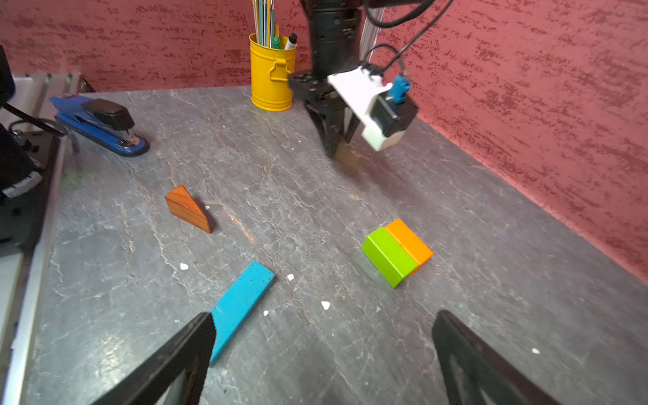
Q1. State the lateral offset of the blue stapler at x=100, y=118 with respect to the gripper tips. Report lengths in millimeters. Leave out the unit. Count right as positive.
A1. -306

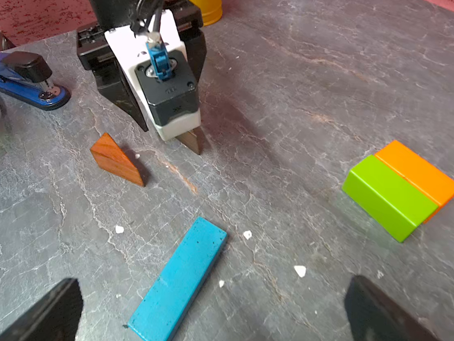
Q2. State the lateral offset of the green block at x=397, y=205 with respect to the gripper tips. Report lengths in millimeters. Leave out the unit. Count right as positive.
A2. +147

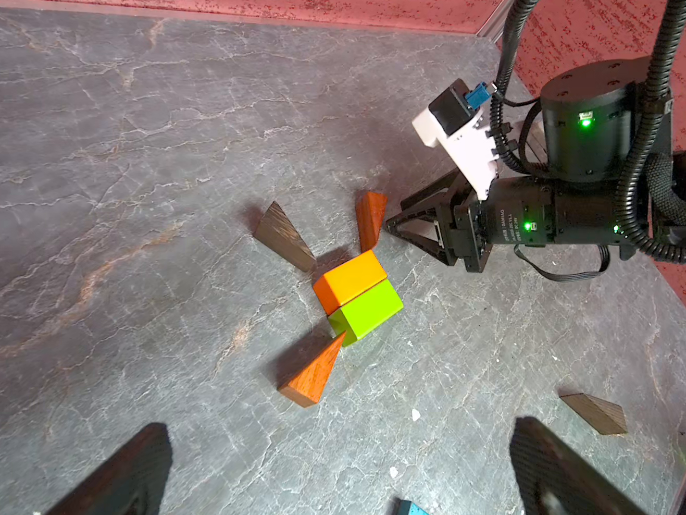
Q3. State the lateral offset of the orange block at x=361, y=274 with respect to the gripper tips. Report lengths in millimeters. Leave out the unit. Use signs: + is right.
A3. +18

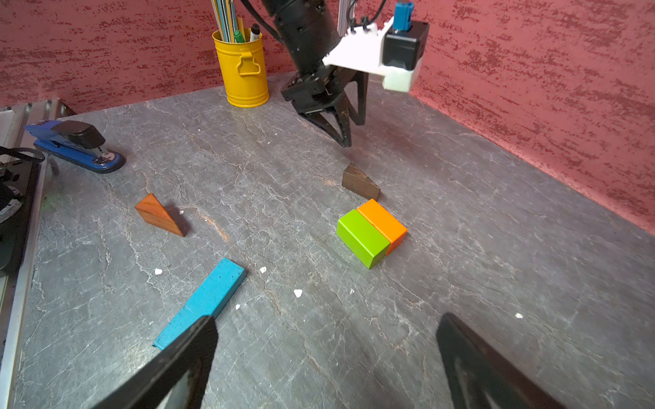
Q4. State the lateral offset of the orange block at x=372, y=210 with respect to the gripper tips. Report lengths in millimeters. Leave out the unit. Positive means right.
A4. +59

